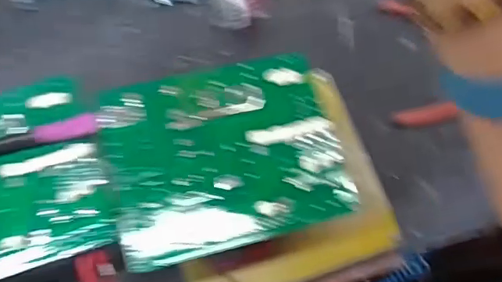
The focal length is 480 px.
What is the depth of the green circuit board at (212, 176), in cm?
31.9
